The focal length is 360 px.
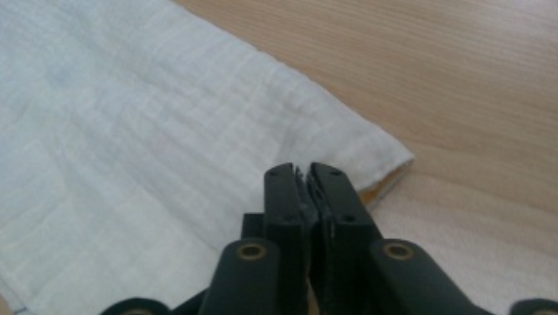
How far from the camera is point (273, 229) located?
75mm

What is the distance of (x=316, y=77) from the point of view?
16.6cm

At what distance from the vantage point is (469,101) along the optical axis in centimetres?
14.8

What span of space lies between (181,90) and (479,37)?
13.3cm

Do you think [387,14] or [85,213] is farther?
[387,14]

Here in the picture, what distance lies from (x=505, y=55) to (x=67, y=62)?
0.673 ft

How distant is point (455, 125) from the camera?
0.471 feet

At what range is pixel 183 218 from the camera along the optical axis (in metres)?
0.13

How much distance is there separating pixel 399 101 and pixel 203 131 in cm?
8.2

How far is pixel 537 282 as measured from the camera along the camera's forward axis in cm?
11.2

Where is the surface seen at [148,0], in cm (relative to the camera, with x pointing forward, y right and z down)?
(19.0, -6.8, -8.2)

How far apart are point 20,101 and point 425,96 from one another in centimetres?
19.0

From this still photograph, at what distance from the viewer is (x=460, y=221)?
0.410 ft

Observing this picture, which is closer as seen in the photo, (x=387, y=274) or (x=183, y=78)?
(x=387, y=274)

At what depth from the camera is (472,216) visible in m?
0.12

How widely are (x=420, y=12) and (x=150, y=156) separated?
142 mm

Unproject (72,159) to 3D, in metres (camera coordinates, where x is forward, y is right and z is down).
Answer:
(0.152, -0.088, 0.001)

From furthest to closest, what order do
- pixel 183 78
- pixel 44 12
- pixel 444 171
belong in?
pixel 44 12 > pixel 183 78 > pixel 444 171

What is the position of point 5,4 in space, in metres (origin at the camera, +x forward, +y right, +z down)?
(0.218, -0.166, -0.093)

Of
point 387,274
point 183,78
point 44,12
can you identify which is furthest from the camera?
point 44,12

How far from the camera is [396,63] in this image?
0.16 meters

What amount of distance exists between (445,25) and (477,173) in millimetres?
76
